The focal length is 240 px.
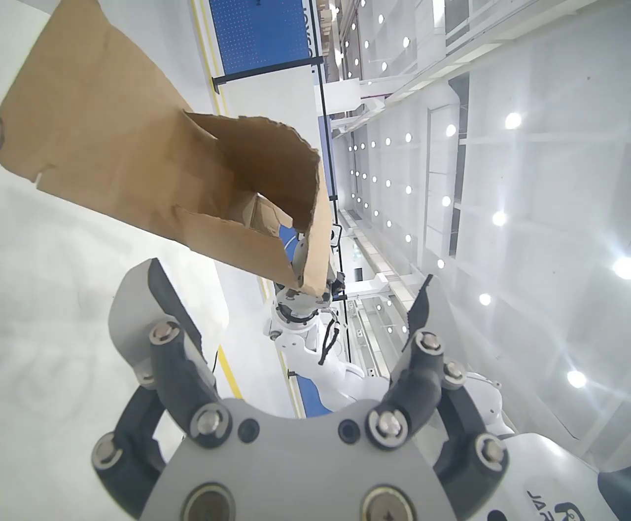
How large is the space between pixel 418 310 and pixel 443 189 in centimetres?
634.3

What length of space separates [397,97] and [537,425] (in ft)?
24.16

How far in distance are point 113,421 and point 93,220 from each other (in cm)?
23.6

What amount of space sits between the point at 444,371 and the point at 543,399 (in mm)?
5871

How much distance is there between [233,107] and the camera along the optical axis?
2.63m

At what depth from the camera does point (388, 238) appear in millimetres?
7611

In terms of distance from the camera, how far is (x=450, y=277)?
5417mm

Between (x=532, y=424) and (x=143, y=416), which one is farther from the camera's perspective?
(x=532, y=424)

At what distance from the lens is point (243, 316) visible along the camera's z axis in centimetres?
254.9

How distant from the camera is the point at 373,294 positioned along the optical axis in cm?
701.3

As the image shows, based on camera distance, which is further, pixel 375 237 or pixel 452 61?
pixel 375 237

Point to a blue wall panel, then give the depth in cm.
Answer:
[256, 35], 231.9 cm

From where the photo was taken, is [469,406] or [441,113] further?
[441,113]

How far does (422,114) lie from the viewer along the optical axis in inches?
215.94

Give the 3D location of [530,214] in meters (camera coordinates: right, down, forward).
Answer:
(3.703, -0.818, 3.605)

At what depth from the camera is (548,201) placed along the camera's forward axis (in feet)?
10.88

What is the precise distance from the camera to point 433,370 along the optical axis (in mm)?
72

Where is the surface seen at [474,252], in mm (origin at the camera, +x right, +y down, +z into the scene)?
(3567, -259, 4744)
